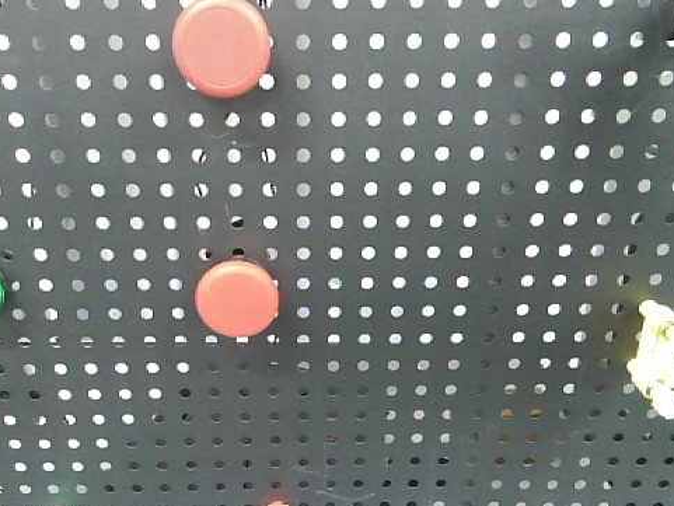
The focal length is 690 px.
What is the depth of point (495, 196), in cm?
32.4
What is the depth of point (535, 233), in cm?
33.2
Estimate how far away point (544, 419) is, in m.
0.38
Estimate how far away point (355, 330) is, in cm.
35.2
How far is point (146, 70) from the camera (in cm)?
29.8
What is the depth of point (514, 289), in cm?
34.4
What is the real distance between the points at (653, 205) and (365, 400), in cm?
17.0
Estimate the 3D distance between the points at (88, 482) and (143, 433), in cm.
4.9
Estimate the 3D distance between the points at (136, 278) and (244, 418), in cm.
9.6
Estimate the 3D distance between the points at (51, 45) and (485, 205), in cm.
20.5
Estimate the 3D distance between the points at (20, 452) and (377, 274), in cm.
22.2
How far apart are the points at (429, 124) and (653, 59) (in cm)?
9.9
